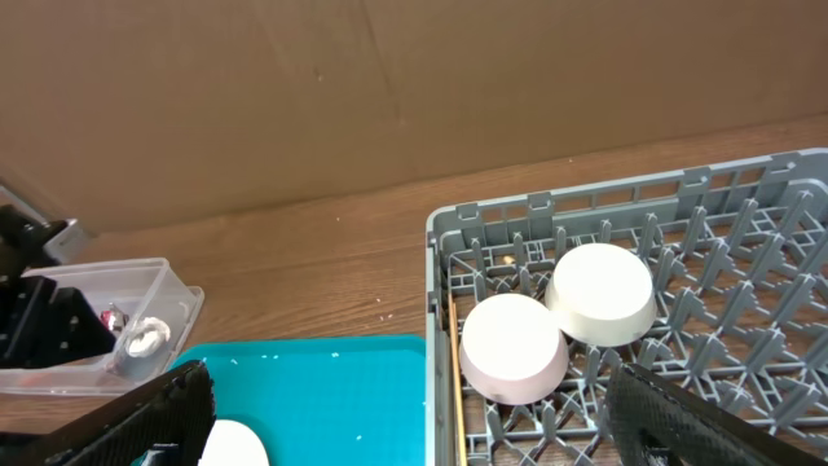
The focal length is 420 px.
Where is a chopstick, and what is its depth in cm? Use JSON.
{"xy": [453, 308], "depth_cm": 55.9}
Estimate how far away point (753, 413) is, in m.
0.404
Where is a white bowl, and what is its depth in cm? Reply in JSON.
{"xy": [512, 343], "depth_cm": 42.6}
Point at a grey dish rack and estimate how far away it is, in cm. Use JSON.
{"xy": [722, 221], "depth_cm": 54.9}
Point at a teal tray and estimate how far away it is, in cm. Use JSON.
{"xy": [326, 394], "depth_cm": 54.2}
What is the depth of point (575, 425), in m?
0.441
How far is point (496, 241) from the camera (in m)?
0.607
